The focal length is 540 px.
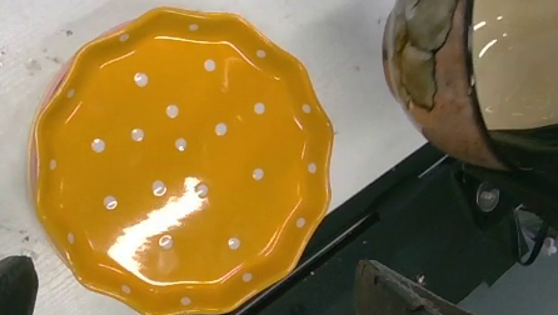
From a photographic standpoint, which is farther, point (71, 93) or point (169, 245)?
point (169, 245)

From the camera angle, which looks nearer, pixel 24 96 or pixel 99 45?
pixel 99 45

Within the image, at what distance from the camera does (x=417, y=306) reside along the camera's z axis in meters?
0.11

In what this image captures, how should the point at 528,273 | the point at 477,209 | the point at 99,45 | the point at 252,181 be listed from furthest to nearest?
the point at 528,273, the point at 477,209, the point at 252,181, the point at 99,45

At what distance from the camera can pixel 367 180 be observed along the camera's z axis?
19.08 inches

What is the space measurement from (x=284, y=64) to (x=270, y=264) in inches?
5.30

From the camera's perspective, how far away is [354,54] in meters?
0.47

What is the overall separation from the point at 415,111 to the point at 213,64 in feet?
0.46

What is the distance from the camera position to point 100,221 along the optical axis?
0.33m

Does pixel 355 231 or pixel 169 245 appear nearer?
pixel 169 245

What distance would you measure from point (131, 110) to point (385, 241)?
0.27 m

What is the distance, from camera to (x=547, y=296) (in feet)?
2.01

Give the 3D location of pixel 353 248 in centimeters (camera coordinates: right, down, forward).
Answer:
(6.4, 8.1, 48.4)

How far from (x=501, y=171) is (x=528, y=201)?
0.77 inches

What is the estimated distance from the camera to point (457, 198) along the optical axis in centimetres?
53.6

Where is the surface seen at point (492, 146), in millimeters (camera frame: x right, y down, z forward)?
(96, -4, 261)

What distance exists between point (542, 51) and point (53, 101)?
27.8 centimetres

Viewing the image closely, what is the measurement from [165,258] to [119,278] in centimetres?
3.3

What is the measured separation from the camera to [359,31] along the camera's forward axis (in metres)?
0.47

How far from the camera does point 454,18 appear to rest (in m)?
0.24

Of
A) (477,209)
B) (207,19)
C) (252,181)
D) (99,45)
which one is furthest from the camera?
(477,209)

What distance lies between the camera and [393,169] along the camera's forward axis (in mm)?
501

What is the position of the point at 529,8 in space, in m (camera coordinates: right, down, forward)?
(0.137, -0.082, 0.326)
